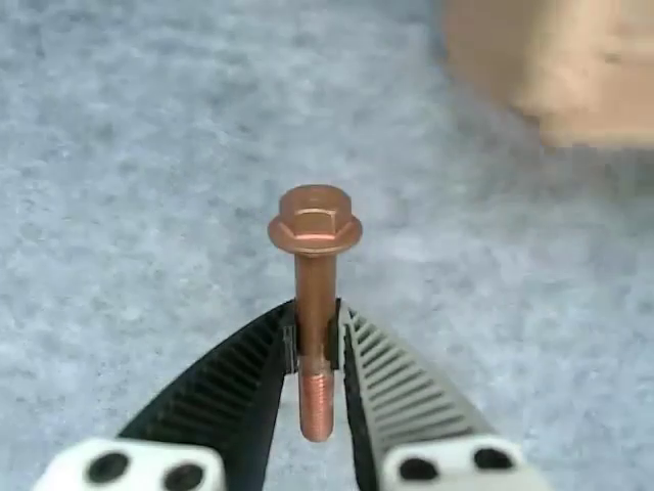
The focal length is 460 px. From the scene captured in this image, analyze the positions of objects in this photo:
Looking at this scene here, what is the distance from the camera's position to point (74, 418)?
185mm

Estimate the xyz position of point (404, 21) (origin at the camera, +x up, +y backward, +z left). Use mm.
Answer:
(54, -113, -19)

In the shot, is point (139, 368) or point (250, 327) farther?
point (139, 368)

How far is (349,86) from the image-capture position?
0.12 meters

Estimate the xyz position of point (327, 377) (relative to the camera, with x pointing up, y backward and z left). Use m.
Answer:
(-0.035, -0.122, 0.000)

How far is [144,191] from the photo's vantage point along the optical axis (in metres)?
0.14

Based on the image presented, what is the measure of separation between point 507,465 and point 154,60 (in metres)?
0.12

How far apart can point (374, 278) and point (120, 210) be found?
8.2 centimetres

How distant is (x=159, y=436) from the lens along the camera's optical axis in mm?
80

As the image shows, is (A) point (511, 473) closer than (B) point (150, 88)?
Yes

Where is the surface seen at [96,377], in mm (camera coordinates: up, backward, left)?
(-50, -174, 87)

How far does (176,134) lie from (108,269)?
53mm

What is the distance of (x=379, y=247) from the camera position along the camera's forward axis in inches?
5.67

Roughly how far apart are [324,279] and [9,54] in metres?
0.10

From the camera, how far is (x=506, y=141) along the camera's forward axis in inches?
4.99

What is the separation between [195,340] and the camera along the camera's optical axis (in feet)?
0.54

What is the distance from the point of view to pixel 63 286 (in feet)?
0.51

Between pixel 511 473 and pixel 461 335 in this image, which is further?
pixel 461 335

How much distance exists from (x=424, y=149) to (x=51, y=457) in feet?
0.65

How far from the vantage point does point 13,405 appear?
182 millimetres

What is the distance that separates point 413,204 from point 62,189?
0.340ft

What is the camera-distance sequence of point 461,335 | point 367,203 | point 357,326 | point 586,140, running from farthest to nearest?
point 461,335 → point 367,203 → point 357,326 → point 586,140

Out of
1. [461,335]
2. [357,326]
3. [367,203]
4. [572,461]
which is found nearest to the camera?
[357,326]
